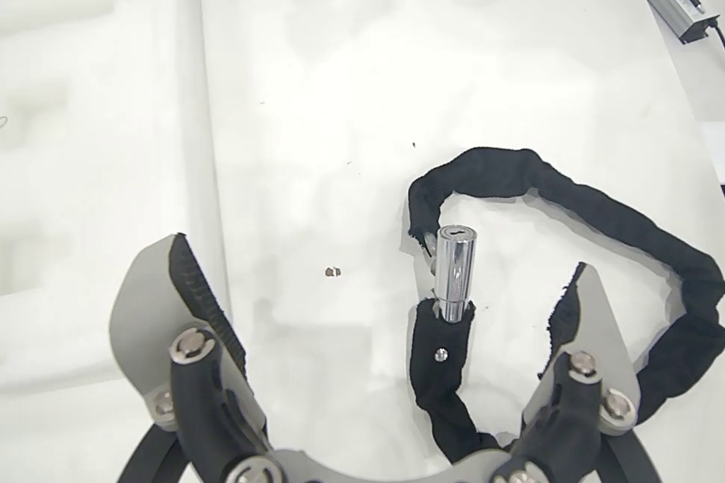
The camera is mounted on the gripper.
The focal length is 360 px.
[request] Let me know the length of the shiny metal cylinder at <457, 240>. Answer in cm. No need to be exact. Say it as you would aloud.
[reply] Five centimetres.
[request] Looking at the picture, what's the actual width of the shiny metal cylinder at <457, 240>? Answer in cm. No need to be exact. Say it as you would aloud.
[reply] Two centimetres.
[request] Estimate depth: the shiny metal cylinder at <457, 240>. Answer in cm. No need to be exact. Say it as you would aloud.
[reply] Seventeen centimetres.
